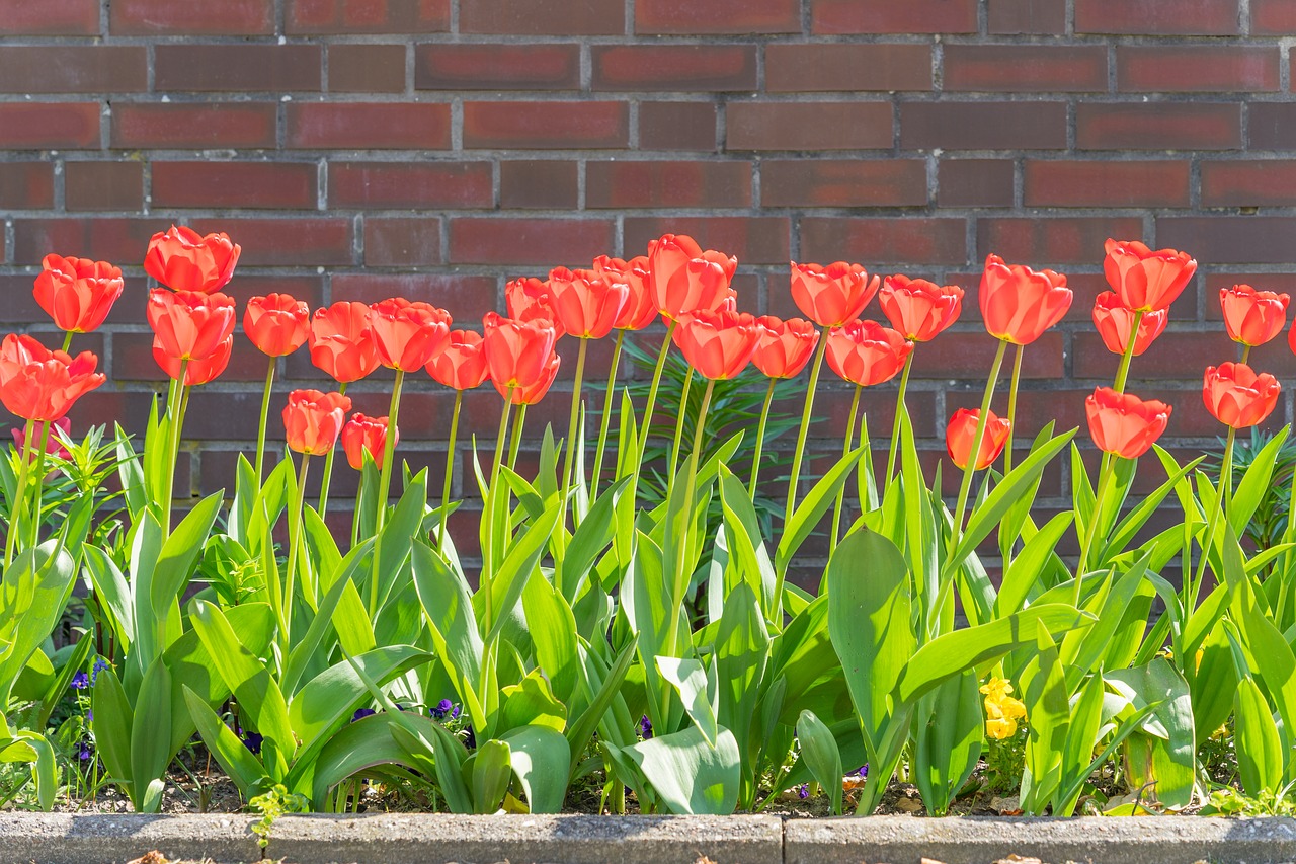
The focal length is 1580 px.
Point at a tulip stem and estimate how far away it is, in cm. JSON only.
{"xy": [843, 456], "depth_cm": 164.0}
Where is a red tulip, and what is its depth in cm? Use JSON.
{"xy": [190, 259], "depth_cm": 155.7}
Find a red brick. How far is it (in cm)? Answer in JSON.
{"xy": [843, 183], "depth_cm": 225.4}
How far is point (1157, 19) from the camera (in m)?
2.245
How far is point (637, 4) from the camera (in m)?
2.241
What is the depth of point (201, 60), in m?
2.235
